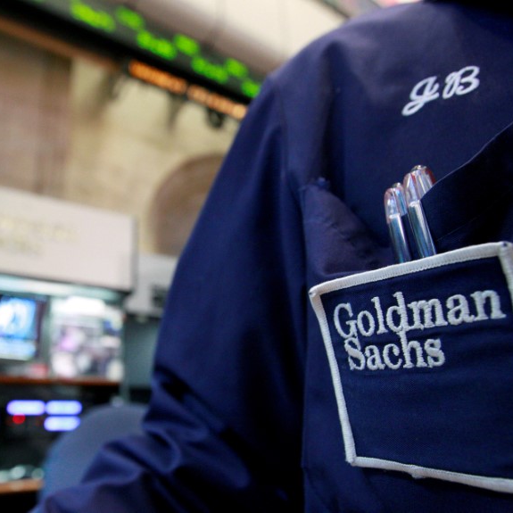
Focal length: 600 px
1. Measure the straight-line distance from the embroidered patch near [442, 371] to the pen in pocket near [415, 208].
8.1cm
